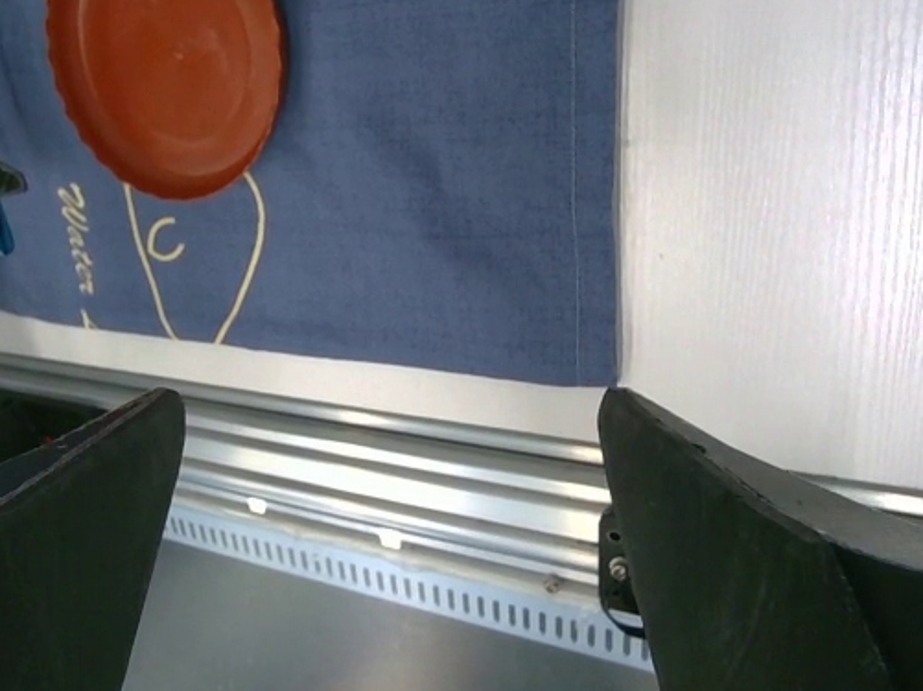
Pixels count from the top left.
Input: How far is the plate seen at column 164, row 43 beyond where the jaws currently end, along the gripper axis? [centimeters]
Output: 31.9 cm
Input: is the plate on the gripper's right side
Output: No
